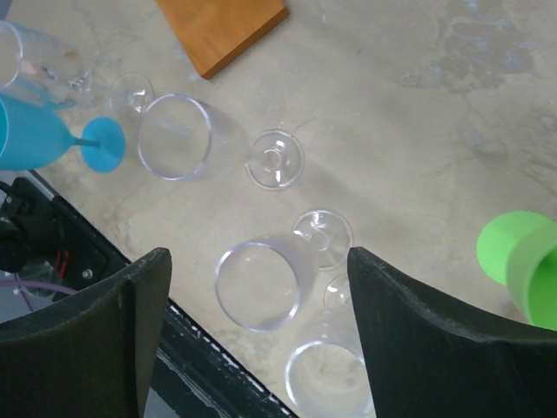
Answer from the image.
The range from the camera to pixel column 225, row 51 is 0.421 metres.
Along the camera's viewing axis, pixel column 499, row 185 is 0.370 metres out.
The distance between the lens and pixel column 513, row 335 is 0.064 metres.
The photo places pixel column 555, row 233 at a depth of 0.232 metres.
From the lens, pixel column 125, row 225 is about 0.499 metres away.
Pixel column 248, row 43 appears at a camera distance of 0.425 metres.
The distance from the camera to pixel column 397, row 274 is 0.112 metres.
